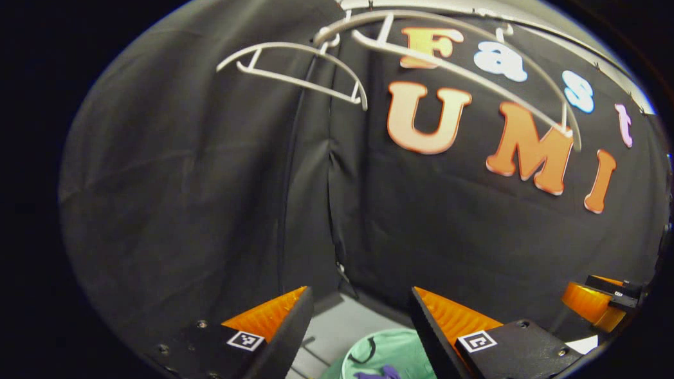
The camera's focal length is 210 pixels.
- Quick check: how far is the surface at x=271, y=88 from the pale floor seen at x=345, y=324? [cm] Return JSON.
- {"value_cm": 122.8}
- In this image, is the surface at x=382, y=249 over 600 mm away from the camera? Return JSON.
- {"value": true}
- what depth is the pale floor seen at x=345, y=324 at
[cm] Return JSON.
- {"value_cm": 87.1}
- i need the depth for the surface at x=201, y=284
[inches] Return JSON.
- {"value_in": 17.1}
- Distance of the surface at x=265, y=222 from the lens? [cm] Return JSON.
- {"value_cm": 65.7}
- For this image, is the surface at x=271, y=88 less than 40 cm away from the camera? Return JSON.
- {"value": false}
